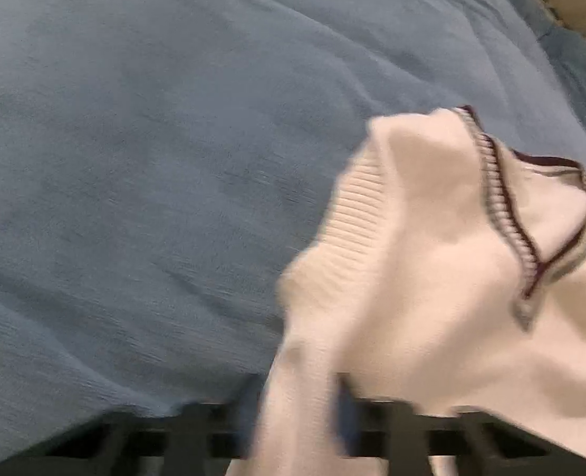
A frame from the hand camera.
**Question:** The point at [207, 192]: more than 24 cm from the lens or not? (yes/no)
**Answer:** No

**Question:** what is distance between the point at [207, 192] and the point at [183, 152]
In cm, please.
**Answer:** The point at [207, 192] and the point at [183, 152] are 2.4 cm apart.

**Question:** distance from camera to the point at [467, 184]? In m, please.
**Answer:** From where the picture was taken, the point at [467, 184] is about 0.186 m away.

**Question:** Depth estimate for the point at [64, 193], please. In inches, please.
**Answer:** From the lens, the point at [64, 193] is about 5.7 in away.

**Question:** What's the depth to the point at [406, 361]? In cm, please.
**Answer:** The distance between the lens and the point at [406, 361] is 14.7 cm.

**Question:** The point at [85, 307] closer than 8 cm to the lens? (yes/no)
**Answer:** No

